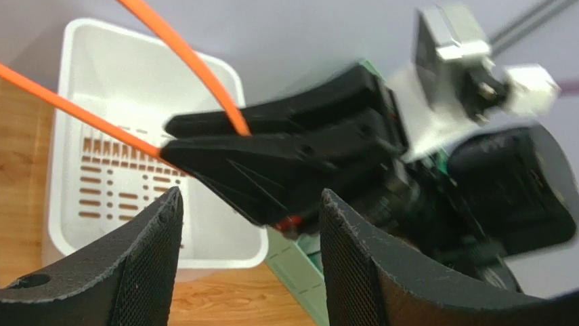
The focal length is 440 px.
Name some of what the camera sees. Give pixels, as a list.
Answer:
- hanger (17, 80)

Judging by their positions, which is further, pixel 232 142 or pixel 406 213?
pixel 406 213

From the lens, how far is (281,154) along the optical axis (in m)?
0.236

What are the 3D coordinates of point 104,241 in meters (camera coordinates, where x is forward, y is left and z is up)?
(0.096, 0.042, -0.018)

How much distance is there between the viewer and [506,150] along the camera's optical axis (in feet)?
0.842

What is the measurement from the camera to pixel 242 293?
737 millimetres

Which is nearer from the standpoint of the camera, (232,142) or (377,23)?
(232,142)

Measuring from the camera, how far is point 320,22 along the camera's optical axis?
27.95 inches

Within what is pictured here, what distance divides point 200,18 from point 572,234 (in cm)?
55.1

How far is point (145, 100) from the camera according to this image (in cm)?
73.9

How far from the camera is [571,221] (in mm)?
249

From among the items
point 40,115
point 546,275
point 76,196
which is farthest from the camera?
point 546,275

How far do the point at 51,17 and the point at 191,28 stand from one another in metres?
0.198

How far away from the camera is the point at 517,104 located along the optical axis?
0.218 metres

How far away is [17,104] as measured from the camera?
2.082 ft

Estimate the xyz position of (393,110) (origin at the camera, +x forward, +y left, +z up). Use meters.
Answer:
(0.256, -0.058, 0.030)

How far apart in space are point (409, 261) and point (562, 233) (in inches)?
8.18

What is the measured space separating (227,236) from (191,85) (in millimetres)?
269
